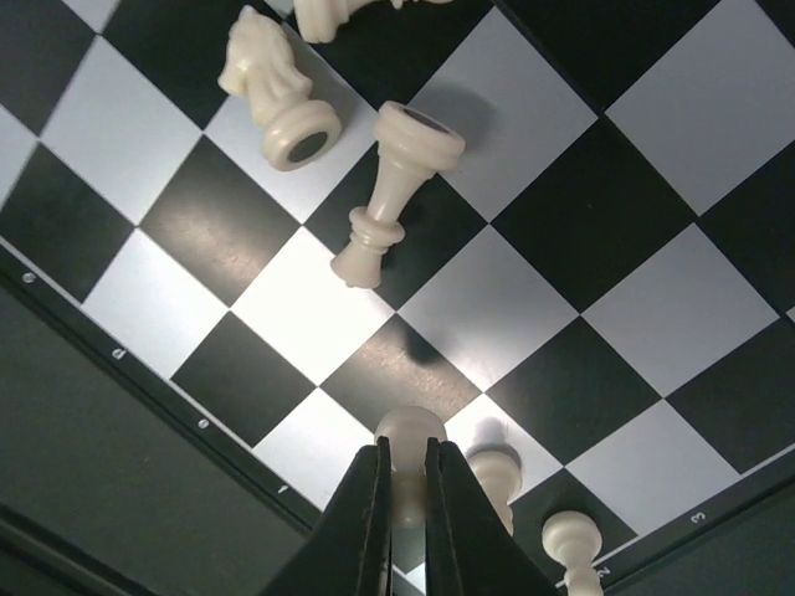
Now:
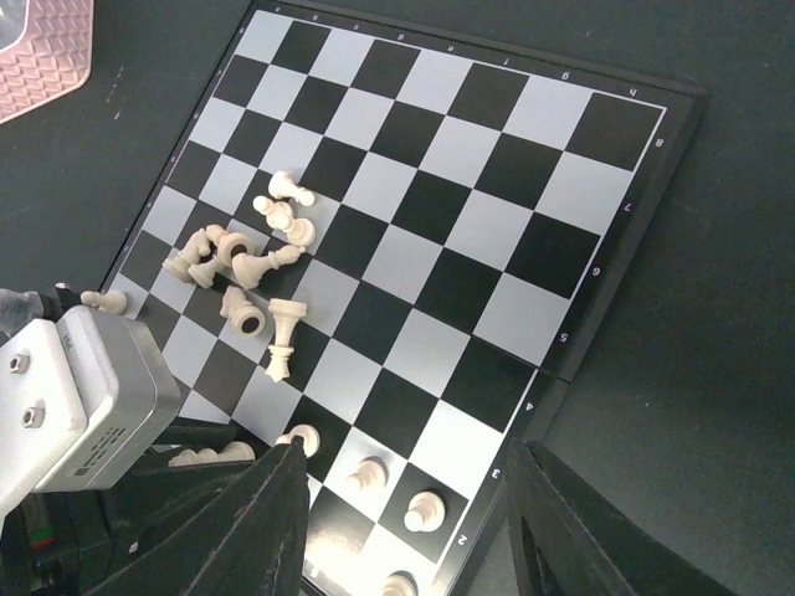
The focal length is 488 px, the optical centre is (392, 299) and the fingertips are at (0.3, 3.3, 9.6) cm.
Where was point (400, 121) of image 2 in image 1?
out of view
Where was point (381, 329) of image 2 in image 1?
[609, 242]
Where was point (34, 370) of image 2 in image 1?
out of view
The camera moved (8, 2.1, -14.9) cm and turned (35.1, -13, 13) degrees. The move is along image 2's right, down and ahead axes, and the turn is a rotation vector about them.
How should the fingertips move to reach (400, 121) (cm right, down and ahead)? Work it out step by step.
Match in image 1: out of view, so can't triangulate
Estimated depth ≈ 25.7 cm
Right of the camera = (x - centre x) × depth / focal length = (400 - 392) × 25.7 / 488 = 0.4 cm
Down from the camera = (y - centre y) × depth / focal length = (121 - 299) × 25.7 / 488 = -9.4 cm
From the fingertips = (right, down, depth) - fingertips = (0.4, -9.4, 25.7) - (0.3, 3.3, 9.6) = (0.1, -12.7, 16.1) cm
Between the fingers? no
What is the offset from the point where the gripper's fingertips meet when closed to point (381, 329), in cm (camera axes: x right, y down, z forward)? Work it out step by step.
Match in image 1: (609, 242)
Lens distortion: small
With the camera's turn undone = (609, 242) rotated by (-35.1, 13, -13) degrees = (808, 497)
Shift in x = 808 - 381 = 427 px
Pixels from centre = 808 - 392 = 416 px
Depth = (focal length × move right - pixels from centre × move ahead) / shift = (488 × 8 - 416 × (-14.9)) / 427 = (3904 - (-6198.4)) / 427 = 10102.4 / 427 = 23.7 cm
Right of the camera = (x - centre x) × depth / focal length = (381 - 392) × 23.7 / 488 = -0.5 cm
Down from the camera = (y - centre y) × depth / focal length = (329 - 299) × 23.7 / 488 = 1.5 cm
From the fingertips = (right, down, depth) - fingertips = (-0.5, 1.5, 23.7) - (0.3, 3.3, 9.6) = (-0.8, -1.8, 14.1) cm
Between the fingers? no
